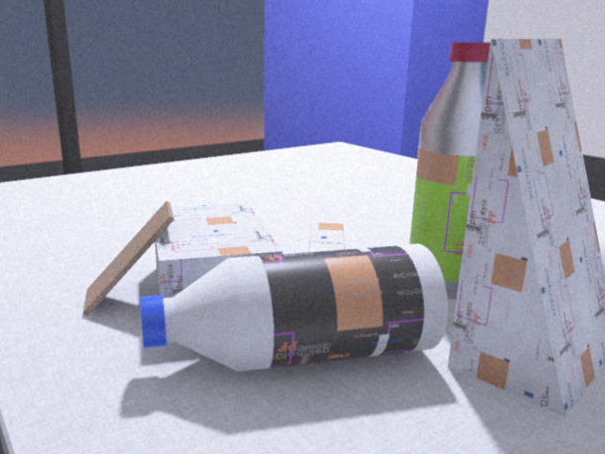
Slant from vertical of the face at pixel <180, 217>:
90 deg
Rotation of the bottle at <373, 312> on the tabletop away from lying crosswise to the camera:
16 deg
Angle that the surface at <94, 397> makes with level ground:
0 deg
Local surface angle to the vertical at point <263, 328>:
12 deg
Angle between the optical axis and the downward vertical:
72 deg
